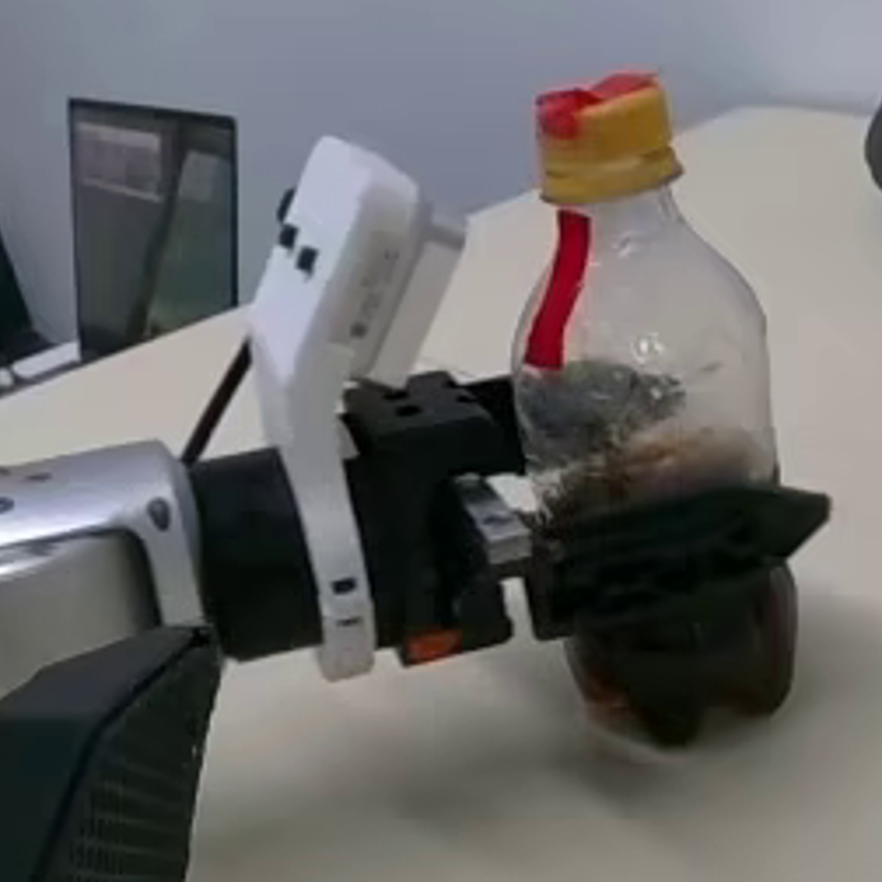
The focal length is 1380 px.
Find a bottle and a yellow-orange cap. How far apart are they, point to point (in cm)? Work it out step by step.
Bottle: at (645, 383), depth ≈ 30.4 cm
Yellow-orange cap: at (607, 134), depth ≈ 28.3 cm
Gap across the image ≈ 5.0 cm
Depth gap = 30.4 - 28.3 = 2.1 cm
Straight-line distance = √(gap across the image² + depth gap²) = √(5.0² + 2.1²) = 5.4 cm
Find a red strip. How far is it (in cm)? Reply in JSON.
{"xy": [575, 232], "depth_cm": 30.3}
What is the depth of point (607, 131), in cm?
28.3
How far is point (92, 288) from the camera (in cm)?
104.3
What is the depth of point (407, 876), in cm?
32.5
